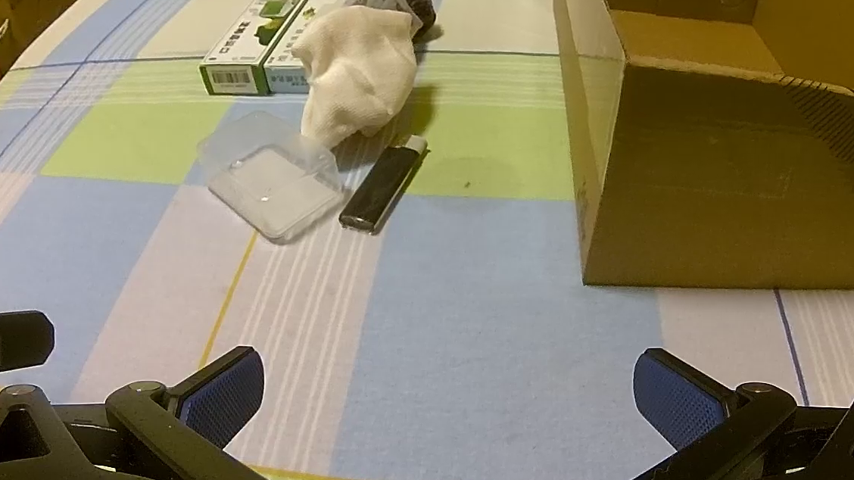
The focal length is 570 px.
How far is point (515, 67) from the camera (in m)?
0.443
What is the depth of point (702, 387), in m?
0.097
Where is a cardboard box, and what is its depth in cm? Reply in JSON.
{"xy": [768, 125], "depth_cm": 21.0}
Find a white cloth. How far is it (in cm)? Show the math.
Position in the image: (356, 53)
Endpoints: (307, 80), (415, 67)
Apparent size = √((415 - 307)² + (80 - 67)²) = 109 px
Real size ≈ 6.9 cm
Depth = focal length × real size / apparent size = 570 × 6.9 / 109 = 36.1 cm
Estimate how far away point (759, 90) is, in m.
0.200
